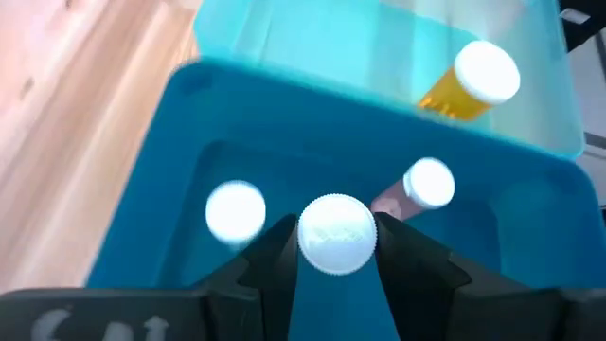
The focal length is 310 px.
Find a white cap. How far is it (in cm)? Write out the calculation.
Pixel: (335, 226)
Edge pixels: (337, 194), (337, 275)
Span in pixels = 275 - 194 = 81 px
Physical span ≈ 2.4 cm
Depth = focal length * physical span / span in pixels = 310 * 2.4 / 81 = 9.2 cm
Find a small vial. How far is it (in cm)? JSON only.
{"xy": [421, 192], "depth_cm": 15.7}
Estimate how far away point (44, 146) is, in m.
0.185
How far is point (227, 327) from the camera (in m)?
0.041
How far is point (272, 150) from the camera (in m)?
0.216
